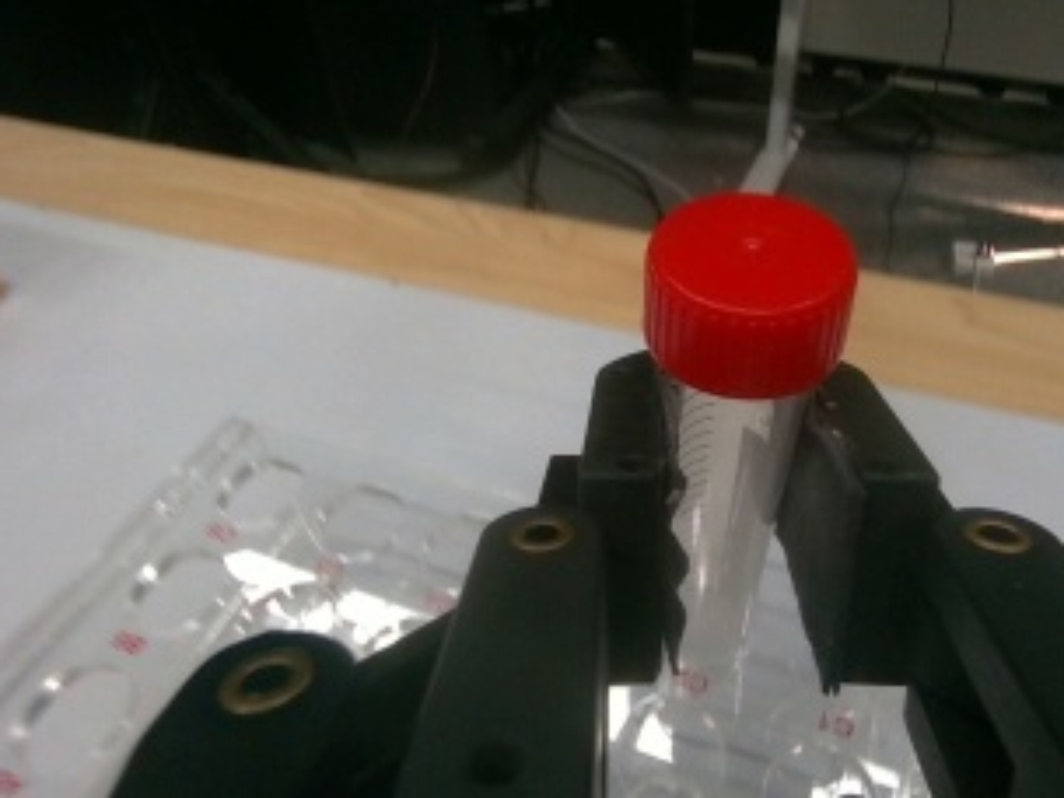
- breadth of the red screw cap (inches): 0.7
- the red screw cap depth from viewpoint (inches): 2.4
